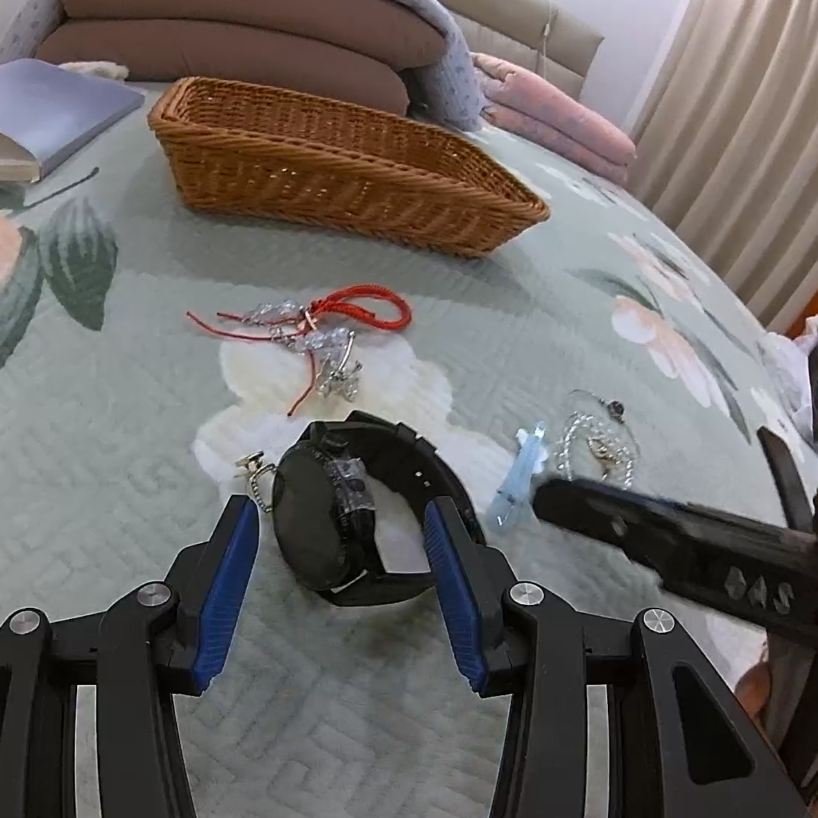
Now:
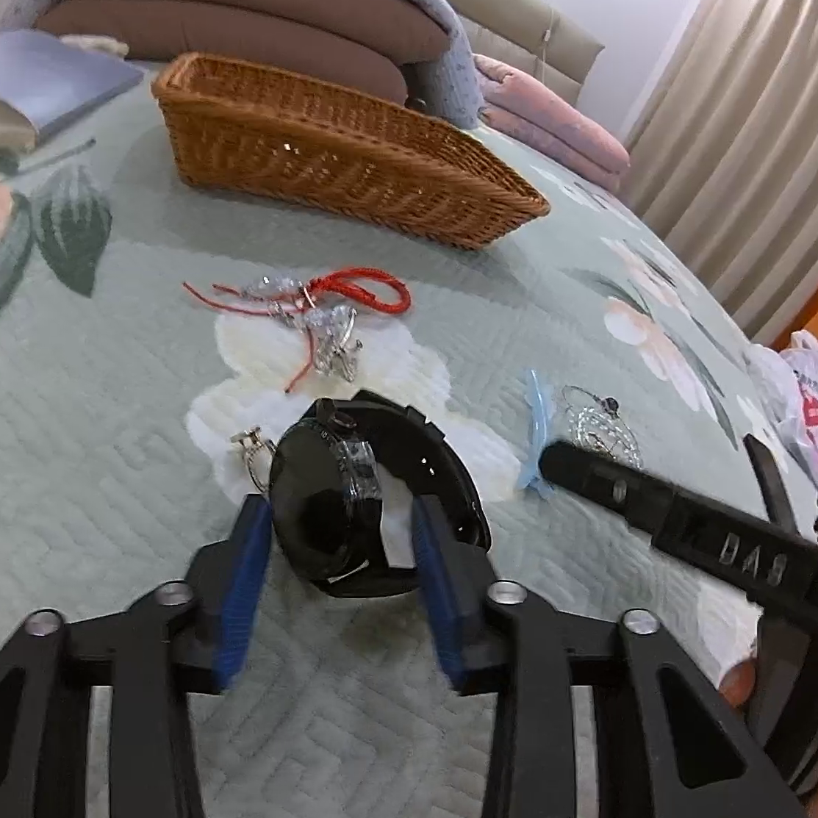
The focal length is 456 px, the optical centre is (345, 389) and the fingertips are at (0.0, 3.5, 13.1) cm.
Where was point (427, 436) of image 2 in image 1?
[419, 451]
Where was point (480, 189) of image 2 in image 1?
[478, 199]
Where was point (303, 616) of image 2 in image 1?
[306, 626]
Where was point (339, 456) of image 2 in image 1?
[332, 474]
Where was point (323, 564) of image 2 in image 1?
[324, 575]
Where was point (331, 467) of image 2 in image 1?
[326, 484]
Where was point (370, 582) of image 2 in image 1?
[369, 590]
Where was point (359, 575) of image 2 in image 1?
[359, 584]
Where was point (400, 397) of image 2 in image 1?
[397, 414]
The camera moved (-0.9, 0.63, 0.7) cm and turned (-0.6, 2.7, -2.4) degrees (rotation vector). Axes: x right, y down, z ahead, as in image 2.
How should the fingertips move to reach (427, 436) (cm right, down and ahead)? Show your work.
In image 1: (419, 451)
Lens distortion: small
Without the rotation = (419, 451) rotated by (0.6, -2.7, 2.4) degrees = (394, 448)
Parallax in x = 394 − 427 = -33 px
Pixels from centre = 394 − 345 = 49 px
Depth = (focal length × move right − pixels from centre × move ahead) ÷ parallax = (456 × (-0.9) − 49 × 0.7) ÷ (-33) = (-410.4 − 34.3) ÷ (-33) = -444.7 ÷ (-33) = 13.5 cm
Right of the camera = (x − centre x) × depth ÷ focal length = (427 − 345) × 13.5 ÷ 456 = 2.4 cm
Down from the camera = (y − centre y) × depth ÷ focal length = (436 − 389) × 13.5 ÷ 456 = 1.4 cm
From the fingertips = (right, down, depth) − fingertips = (2.4, 1.4, 13.5) − (0.0, 3.5, 13.1) = (2.4, -2.1, 0.4) cm
Between the fingers? no
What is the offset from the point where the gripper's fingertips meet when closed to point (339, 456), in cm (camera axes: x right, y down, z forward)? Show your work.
In image 1: (332, 474)
Lens distortion: small
Without the rotation = (332, 474) rotated by (0.6, -2.7, 2.4) degrees = (307, 468)
Parallax in x = 307 − 339 = -32 px
Pixels from centre = 307 − 345 = -38 px
Depth = (focal length × move right − pixels from centre × move ahead) ÷ parallax = (456 × (-0.9) − (-38) × 0.7) ÷ (-32) = (-410.4 − (-26.6)) ÷ (-32) = -383.8 ÷ (-32) = 12.0 cm
Right of the camera = (x − centre x) × depth ÷ focal length = (339 − 345) × 12.0 ÷ 456 = -0.2 cm
Down from the camera = (y − centre y) × depth ÷ focal length = (456 − 389) × 12.0 ÷ 456 = 1.8 cm
From the fingertips = (right, down, depth) − fingertips = (-0.2, 1.8, 12.0) − (0.0, 3.5, 13.1) = (-0.2, -1.7, -1.1) cm
Between the fingers? no
